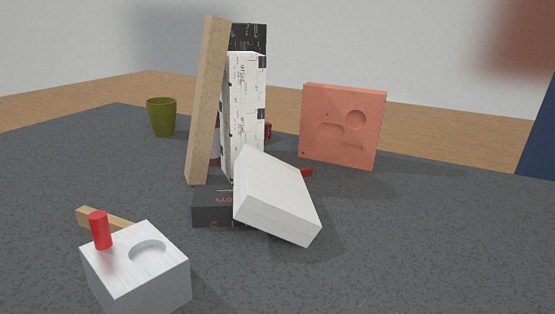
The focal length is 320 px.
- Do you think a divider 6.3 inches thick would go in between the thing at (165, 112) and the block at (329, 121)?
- Yes.
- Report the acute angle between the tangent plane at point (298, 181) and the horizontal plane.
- 28 degrees.
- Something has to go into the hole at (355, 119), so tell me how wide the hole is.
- 1.4 inches.
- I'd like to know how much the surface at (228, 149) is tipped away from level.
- 90 degrees.
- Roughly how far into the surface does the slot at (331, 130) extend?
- 0.2 inches.
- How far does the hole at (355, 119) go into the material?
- 0.3 inches.
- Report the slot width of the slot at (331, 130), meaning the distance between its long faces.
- 1.1 inches.
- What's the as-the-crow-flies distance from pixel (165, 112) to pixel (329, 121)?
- 13.6 inches.
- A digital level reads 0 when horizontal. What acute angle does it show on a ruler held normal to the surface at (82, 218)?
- 0 degrees.
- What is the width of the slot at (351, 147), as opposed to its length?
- 0.5 inches.
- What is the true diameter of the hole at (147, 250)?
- 1.3 inches.
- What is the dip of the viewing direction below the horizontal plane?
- 24 degrees.
